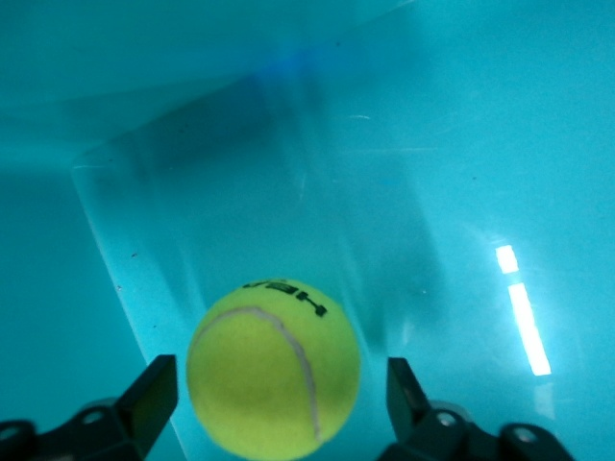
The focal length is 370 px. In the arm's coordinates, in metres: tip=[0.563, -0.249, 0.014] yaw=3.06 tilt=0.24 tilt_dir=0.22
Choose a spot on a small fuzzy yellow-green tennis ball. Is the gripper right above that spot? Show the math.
Small fuzzy yellow-green tennis ball: pixel (274, 360)
Spot straight below the gripper: (285, 367)
Error right in the picture ≈ 0.008 m (measured parallel to the ground, though from here the point appears left of the landing spot)
Error up in the picture ≈ 0.026 m
Picture right, in the arm's axes = (cos(yaw), sin(yaw)) = (cos(3.06), sin(3.06)) = (-0.997, 0.082)
Picture up, in the arm's axes = (-sin(yaw), cos(yaw)) = (-0.082, -0.997)
Move = error right × picture right + error up × picture up = 0.008 × (-0.997, 0.082) + 0.026 × (-0.082, -0.997) = (-0.010, -0.025) m
Goal = tip + move = (0.563, -0.249) + (-0.010, -0.025) = (0.553, -0.274) m
Distance to move = √((-0.010)² + (-0.025)²) = 0.027 m
Lined up (within 0.02 m)? 0.027 ≥ 0.02, so no
